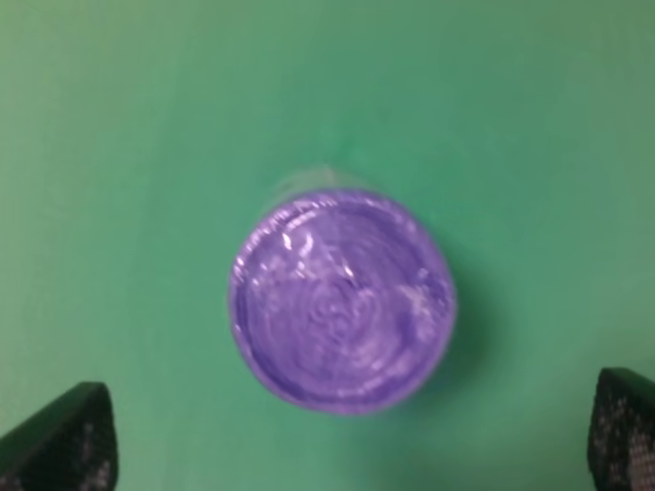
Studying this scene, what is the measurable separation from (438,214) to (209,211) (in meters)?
0.109

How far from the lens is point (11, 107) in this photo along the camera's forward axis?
28.0cm

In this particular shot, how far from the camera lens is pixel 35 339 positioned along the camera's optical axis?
29.2 cm

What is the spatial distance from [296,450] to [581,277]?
0.536 ft

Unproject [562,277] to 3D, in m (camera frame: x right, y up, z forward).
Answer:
(0.114, -0.015, 0.307)

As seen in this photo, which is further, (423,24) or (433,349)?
(423,24)

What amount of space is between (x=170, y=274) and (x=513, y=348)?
0.557ft

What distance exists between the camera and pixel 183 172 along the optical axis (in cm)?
28.8

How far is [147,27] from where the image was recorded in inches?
11.06

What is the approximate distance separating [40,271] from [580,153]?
10.22 inches

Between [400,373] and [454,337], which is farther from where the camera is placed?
[454,337]

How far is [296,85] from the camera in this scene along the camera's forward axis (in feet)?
0.946

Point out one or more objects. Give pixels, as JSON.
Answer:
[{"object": "purple lid", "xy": [343, 299]}]

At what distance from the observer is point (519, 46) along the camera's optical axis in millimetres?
295

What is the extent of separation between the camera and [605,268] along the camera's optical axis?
30.9cm

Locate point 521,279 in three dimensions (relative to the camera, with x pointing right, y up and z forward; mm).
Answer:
(94, -16, 306)

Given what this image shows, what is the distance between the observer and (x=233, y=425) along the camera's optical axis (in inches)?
11.91
